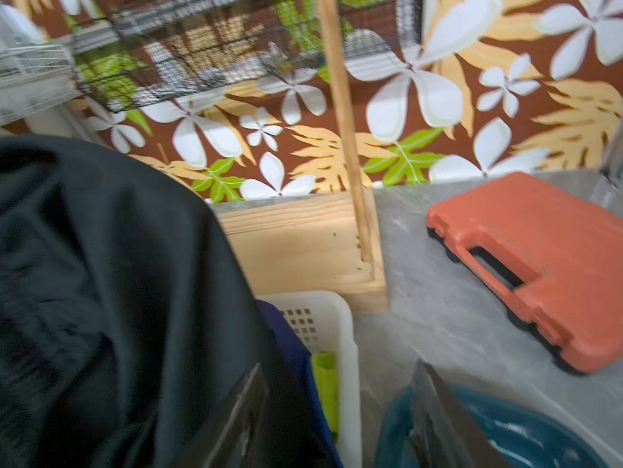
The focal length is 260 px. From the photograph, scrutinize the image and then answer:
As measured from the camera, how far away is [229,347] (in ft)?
0.452

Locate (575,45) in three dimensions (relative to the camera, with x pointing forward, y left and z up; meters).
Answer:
(0.394, -0.431, 0.287)

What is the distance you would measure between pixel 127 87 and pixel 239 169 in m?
0.289

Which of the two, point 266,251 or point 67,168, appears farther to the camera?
point 266,251

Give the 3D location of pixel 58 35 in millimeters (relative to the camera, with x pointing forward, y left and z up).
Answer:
(598, 537, 394)

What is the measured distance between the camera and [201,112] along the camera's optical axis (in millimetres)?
637

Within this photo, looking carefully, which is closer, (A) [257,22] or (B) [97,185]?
(B) [97,185]

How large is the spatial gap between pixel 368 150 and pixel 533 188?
0.319 meters

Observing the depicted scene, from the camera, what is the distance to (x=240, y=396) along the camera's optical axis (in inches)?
3.34

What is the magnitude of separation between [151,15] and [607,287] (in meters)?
0.785

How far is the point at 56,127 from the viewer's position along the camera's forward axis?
691mm

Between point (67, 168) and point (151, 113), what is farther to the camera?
point (151, 113)

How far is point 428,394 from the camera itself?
84 millimetres

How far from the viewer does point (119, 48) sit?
57.5 centimetres

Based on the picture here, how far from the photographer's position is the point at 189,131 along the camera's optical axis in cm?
67.8

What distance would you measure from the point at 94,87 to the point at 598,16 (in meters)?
0.990

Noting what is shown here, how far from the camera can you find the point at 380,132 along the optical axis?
0.561 meters

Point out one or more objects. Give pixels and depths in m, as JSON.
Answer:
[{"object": "white basket", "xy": [346, 332], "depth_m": 0.255}]
